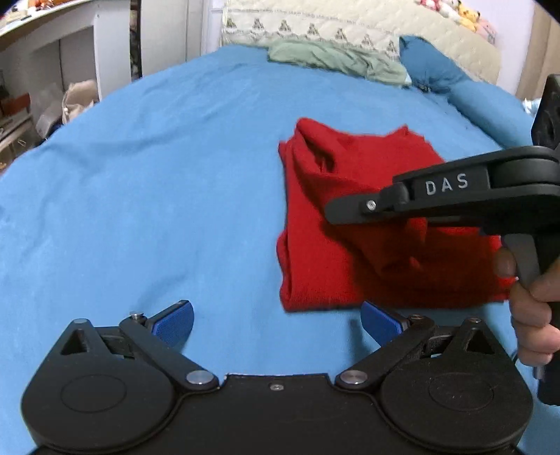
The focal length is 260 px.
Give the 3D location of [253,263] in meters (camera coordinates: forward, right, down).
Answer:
(0.178, -0.016, 0.014)

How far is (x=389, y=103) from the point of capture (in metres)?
0.650

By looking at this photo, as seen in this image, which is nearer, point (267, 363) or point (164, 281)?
point (267, 363)

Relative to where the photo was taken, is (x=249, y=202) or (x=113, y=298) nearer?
(x=113, y=298)

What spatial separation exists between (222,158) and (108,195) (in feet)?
0.422

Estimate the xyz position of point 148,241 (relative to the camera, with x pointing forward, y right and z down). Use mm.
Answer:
(176, -96, -1)

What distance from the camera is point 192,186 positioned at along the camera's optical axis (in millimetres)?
230

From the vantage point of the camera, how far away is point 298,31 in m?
1.089

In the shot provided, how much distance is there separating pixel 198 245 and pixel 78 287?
0.095 metres

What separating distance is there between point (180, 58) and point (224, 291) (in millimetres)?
1427

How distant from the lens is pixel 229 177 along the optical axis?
245 millimetres

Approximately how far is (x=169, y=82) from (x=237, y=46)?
88.8 cm

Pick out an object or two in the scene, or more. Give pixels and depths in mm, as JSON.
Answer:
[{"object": "red garment", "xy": [318, 257], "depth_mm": 177}, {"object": "blue bedsheet", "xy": [139, 193], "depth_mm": 213}]

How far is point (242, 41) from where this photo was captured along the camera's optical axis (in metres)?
1.145

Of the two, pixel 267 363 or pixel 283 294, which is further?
pixel 283 294

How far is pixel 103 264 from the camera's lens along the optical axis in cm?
15.5

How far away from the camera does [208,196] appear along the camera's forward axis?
22.2cm

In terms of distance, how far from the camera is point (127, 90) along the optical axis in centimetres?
42.0
